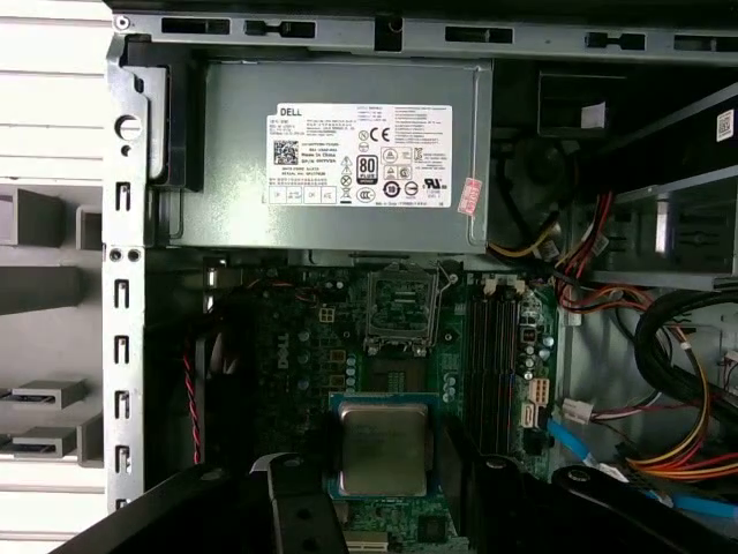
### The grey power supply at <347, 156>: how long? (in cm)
11.8 cm.

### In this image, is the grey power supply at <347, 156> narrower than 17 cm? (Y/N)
Y.

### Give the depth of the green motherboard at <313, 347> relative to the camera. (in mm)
337 mm.

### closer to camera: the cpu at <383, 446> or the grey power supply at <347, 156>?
The cpu.

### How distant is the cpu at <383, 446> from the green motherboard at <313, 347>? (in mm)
188 mm.

